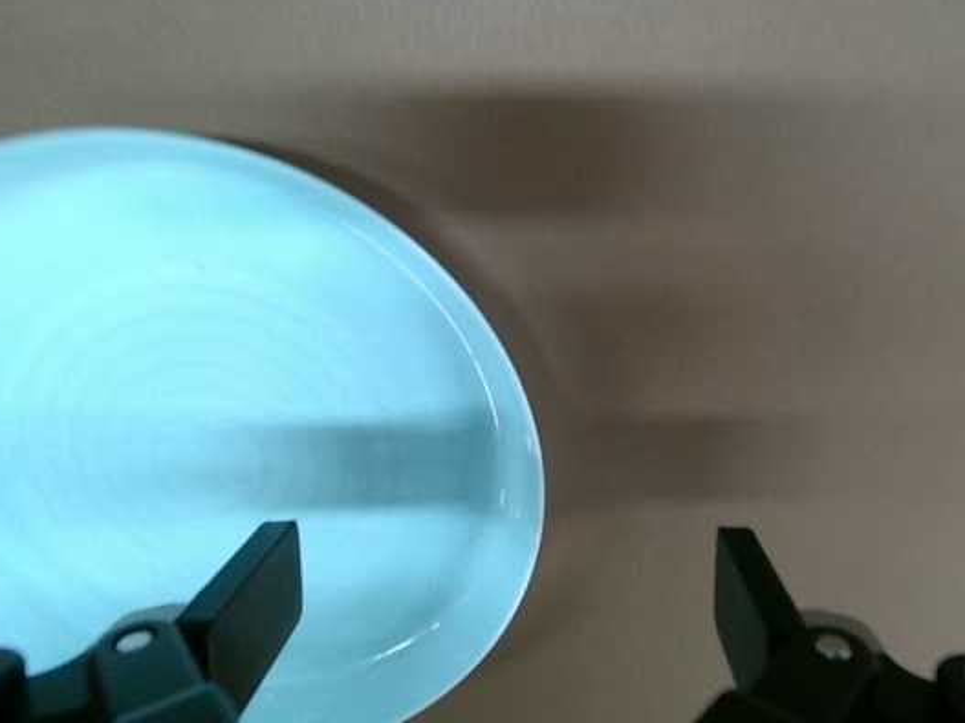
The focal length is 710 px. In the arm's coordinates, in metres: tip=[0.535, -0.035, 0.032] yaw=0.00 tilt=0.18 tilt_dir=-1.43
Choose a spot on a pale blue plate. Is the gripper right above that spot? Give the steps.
Pale blue plate: at (216, 348)
Going straight down, the gripper lands at: (517, 479)
Gap right in the picture ≈ -0.077 m
Gap up in the picture ≈ 0.037 m
Picture right, in the arm's axes = (cos(yaw), sin(yaw)) = (cos(0.00), sin(0.00)) = (1.000, 0.000)
Picture up, in the arm's axes = (-sin(yaw), cos(yaw)) = (0.000, 1.000)
Move = gap right · picture right + gap up · picture up = -0.077 · (1.000, 0.000) + 0.037 · (0.000, 1.000) = (-0.077, 0.037) m
New position = tip + move = (0.535, -0.035) + (-0.077, 0.037) = (0.458, 0.002) m
Distance to move = √((-0.077)² + 0.037²) = 0.085 m
Lined up (within 0.02 m)? 0.085 ≥ 0.02, so no
